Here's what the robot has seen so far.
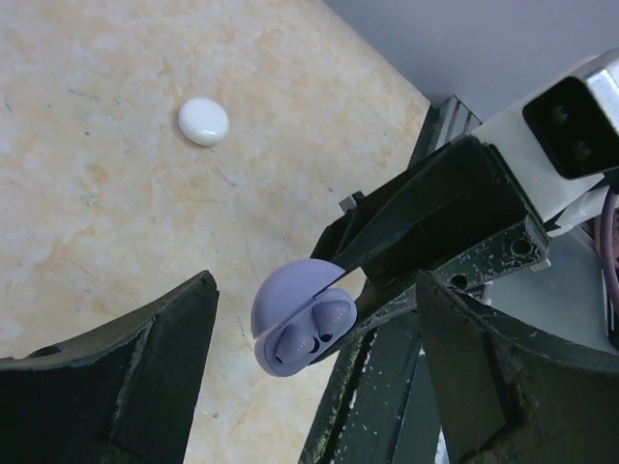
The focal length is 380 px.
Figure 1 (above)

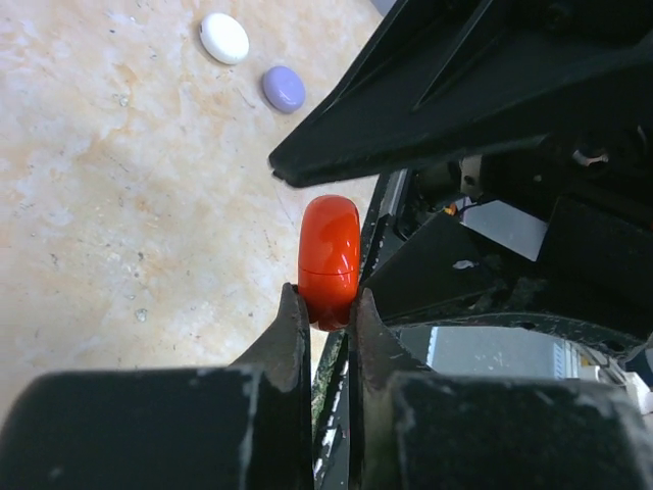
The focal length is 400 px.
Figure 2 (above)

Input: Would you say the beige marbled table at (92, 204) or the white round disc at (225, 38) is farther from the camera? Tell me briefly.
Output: The white round disc is deeper.
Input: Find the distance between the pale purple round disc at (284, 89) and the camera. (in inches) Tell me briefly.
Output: Estimated at 16.4 inches.
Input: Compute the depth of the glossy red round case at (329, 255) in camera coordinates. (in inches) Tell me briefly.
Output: I'd estimate 4.9 inches.
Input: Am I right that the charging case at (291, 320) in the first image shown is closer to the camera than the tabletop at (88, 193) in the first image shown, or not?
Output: yes
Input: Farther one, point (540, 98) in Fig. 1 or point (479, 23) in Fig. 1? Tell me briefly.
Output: Point (479, 23) in Fig. 1 sits farther back.
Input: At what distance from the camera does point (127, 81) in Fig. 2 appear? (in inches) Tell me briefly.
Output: Its depth is about 12.7 inches.
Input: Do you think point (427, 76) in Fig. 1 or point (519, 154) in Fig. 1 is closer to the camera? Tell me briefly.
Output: That's point (519, 154) in Fig. 1.
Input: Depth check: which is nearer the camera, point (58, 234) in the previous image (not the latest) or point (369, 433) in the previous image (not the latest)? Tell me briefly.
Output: Looks like point (58, 234) in the previous image (not the latest).
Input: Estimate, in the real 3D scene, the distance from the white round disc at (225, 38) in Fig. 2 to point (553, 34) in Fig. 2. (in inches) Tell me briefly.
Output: 13.9 inches or so.
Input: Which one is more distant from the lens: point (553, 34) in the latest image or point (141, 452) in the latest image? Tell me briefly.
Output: Point (553, 34) in the latest image is further.
